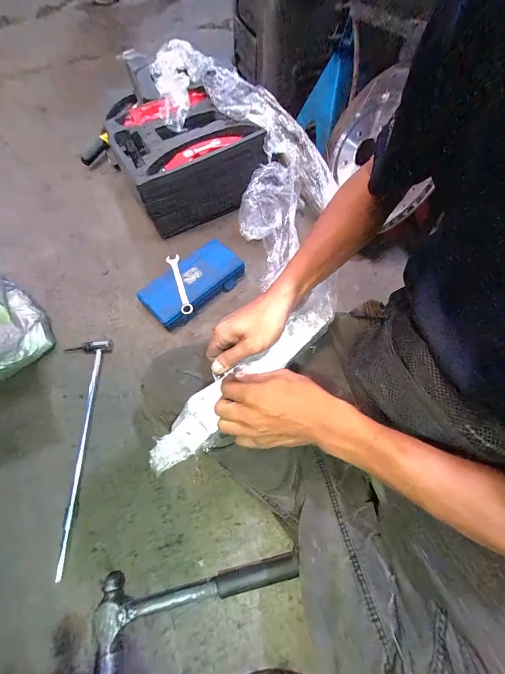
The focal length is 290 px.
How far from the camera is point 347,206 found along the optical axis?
393 mm

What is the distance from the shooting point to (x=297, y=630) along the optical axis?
449 millimetres

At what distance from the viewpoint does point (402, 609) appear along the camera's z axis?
305 mm

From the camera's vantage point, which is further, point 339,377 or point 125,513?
point 125,513

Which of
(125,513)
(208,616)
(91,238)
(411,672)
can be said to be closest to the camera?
(411,672)

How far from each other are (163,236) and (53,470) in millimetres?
641

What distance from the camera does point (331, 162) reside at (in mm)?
815

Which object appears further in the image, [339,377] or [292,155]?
[292,155]

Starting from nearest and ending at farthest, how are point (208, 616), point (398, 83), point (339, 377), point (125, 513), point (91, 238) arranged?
point (339, 377) < point (208, 616) < point (125, 513) < point (398, 83) < point (91, 238)

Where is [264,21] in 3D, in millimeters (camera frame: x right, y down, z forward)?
(38, -991, 915)

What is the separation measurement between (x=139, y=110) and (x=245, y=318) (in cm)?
93.3

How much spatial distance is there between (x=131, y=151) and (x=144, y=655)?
3.738ft

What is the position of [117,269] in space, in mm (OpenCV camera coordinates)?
(-380, -191, 817)

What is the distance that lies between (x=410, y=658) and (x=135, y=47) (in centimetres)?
202.1

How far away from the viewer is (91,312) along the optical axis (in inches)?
29.94

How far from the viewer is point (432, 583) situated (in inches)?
12.41

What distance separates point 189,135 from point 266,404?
0.848 metres

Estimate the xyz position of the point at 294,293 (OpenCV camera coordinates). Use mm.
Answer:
(54, -56, 371)

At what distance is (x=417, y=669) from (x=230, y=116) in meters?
1.107

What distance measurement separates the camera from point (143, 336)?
710 mm

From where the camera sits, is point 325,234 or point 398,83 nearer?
point 325,234

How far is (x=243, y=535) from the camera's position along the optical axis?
20.53 inches

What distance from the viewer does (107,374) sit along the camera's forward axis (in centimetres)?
67.4
